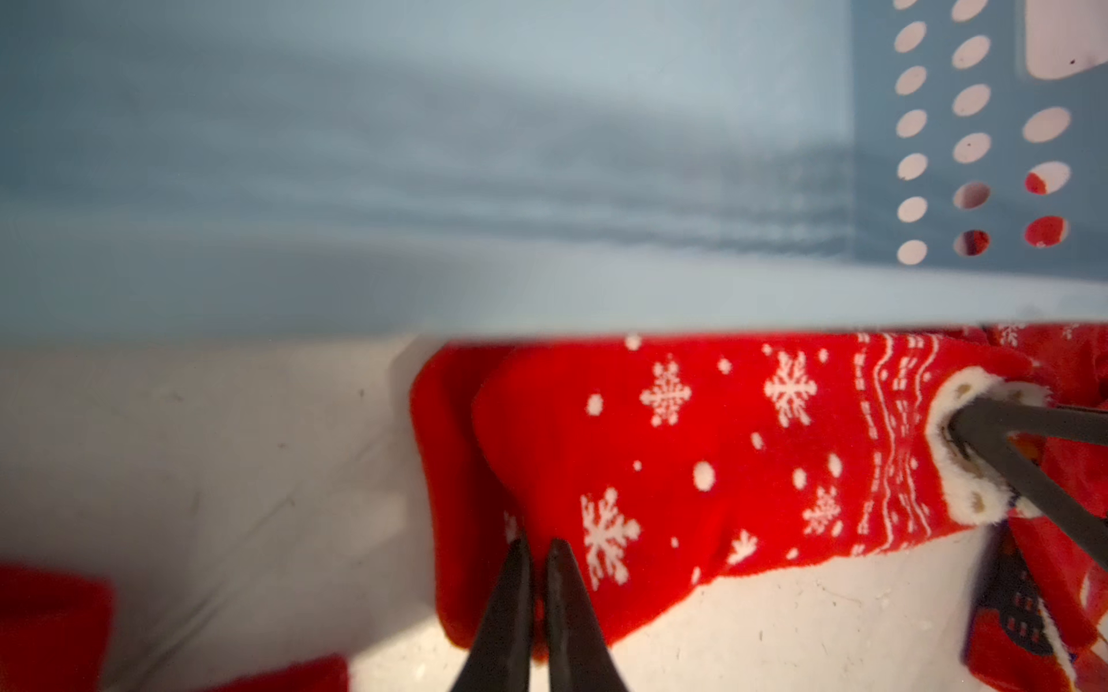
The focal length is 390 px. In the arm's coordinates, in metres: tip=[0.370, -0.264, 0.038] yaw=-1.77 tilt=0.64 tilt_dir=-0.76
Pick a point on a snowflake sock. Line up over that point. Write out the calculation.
Snowflake sock: at (706, 457)
Spot straight below the gripper: (546, 561)
Offset right in the picture: about 0.054 m
Offset up in the picture: about 0.018 m
Picture right, in the arm's axes = (cos(yaw), sin(yaw)) = (cos(-1.77), sin(-1.77)) = (-0.198, -0.980)
Picture up, in the arm's axes = (-sin(yaw), cos(yaw)) = (0.980, -0.198)
Move = offset right * picture right + offset up * picture up = 0.054 * (-0.198, -0.980) + 0.018 * (0.980, -0.198) = (0.007, -0.056) m
Goal = tip + move = (0.370, -0.264) + (0.007, -0.056) = (0.377, -0.320) m
Length of the move = sqrt(0.007^2 + (-0.056)^2) = 0.056 m
Lined up before the move (within 0.02 m)? 0.056 >= 0.02, so no
